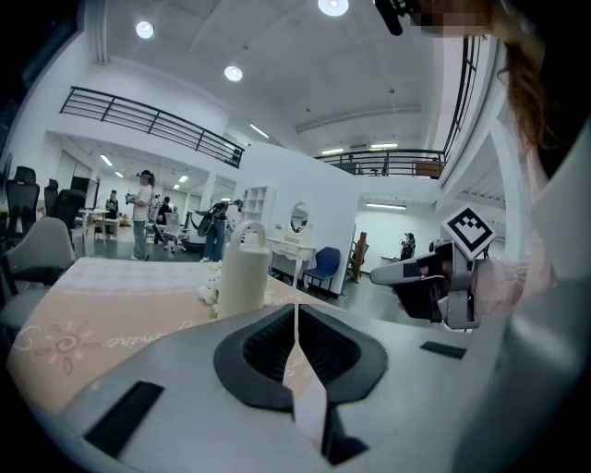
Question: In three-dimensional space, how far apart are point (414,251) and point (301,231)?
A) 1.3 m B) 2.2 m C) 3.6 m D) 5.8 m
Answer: C

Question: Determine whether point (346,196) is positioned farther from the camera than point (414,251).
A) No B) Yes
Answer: A

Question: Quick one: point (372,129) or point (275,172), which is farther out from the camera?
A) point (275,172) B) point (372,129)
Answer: B

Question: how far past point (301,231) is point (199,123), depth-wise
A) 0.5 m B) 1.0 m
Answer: A

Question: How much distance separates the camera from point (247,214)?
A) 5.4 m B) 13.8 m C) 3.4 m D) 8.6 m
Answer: C

